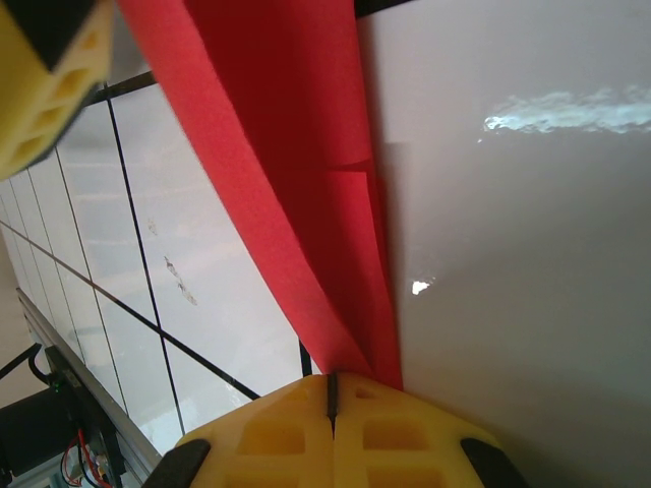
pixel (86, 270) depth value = 24.9 cm
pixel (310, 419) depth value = 7.0 cm
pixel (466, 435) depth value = 6.5 cm
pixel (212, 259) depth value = 12.5 cm
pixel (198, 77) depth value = 7.0 cm
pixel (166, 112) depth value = 12.1 cm
